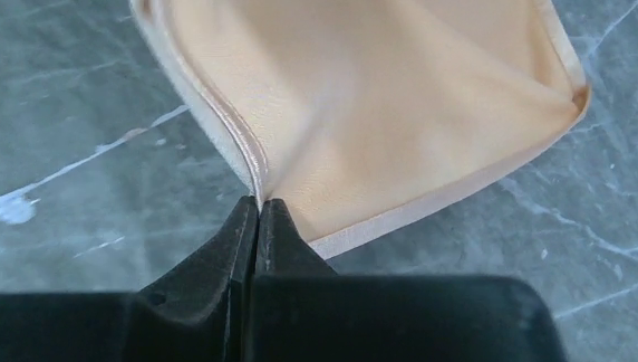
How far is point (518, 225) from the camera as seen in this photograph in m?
0.278

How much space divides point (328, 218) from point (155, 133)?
0.086 meters

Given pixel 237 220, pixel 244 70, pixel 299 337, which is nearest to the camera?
pixel 299 337

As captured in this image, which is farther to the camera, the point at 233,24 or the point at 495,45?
the point at 495,45

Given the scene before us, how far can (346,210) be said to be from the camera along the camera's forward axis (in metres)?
0.219

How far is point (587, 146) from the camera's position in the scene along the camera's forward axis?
0.984 feet

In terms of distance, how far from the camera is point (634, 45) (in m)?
0.320

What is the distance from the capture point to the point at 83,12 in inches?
7.97

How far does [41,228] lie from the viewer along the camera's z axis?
193mm

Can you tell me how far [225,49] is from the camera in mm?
201

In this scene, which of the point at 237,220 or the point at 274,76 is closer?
the point at 237,220

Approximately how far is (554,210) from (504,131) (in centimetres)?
6.1

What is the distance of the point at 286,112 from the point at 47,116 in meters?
0.102

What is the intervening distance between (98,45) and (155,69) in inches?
1.05

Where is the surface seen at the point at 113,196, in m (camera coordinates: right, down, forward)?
(-0.089, 0.007, 0.203)

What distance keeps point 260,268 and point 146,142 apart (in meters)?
0.140

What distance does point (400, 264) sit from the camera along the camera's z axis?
0.250 m

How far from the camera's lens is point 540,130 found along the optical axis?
0.276 metres

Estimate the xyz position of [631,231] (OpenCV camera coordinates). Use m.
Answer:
(0.187, 0.030, 0.307)

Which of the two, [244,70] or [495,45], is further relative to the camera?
[495,45]

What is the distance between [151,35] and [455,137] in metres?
0.153

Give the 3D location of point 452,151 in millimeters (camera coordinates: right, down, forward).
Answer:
(66, -15, 246)

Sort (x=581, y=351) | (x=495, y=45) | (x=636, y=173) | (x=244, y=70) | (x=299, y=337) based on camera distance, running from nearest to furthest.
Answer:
(x=299, y=337) < (x=244, y=70) < (x=495, y=45) < (x=581, y=351) < (x=636, y=173)
